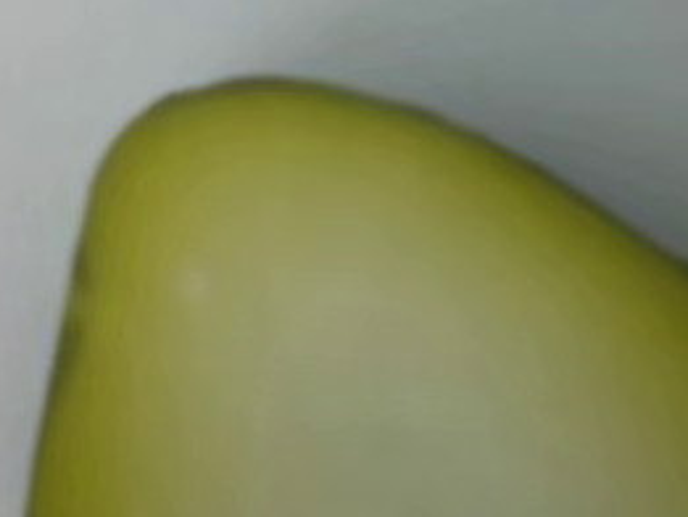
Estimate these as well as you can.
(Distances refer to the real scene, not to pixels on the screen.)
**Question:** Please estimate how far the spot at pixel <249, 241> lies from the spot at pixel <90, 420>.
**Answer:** Close to 1.5 cm.

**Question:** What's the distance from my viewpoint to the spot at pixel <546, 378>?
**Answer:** Looks like 8.7 cm.

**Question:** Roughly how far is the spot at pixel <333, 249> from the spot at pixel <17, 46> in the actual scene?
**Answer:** About 4.4 cm apart.

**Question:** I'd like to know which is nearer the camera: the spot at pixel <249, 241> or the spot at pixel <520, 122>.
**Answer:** The spot at pixel <249, 241> sits closer.

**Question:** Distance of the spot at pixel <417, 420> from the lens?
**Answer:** It's roughly 8.9 cm from the lens.

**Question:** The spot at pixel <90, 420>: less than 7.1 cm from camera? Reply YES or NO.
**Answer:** NO

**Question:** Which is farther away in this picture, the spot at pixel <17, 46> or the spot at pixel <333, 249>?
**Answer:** I think the spot at pixel <17, 46>.

